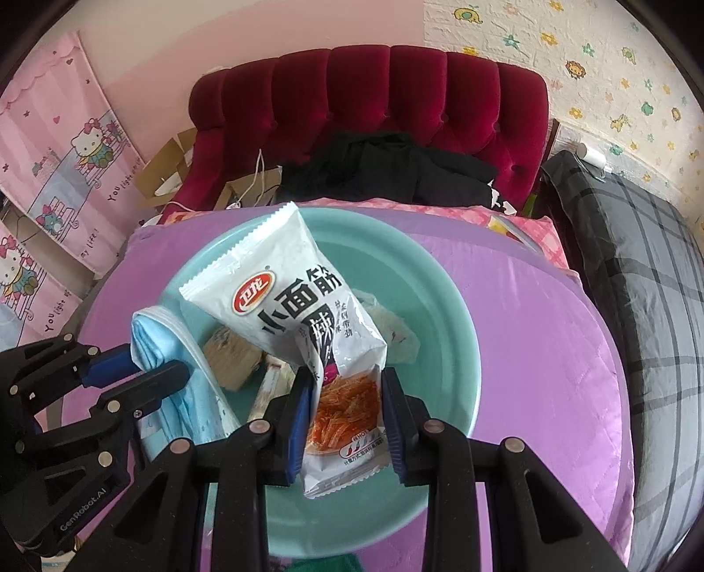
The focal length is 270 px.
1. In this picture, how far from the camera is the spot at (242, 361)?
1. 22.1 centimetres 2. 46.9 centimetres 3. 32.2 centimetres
1
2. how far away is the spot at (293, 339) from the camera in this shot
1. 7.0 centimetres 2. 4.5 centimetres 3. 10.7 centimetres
3
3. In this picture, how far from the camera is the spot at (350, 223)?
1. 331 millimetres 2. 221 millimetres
2
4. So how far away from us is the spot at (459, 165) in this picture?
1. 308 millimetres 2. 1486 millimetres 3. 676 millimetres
3
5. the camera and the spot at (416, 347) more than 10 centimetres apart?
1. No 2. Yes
2
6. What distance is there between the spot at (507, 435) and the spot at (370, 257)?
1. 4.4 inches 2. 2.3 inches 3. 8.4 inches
3
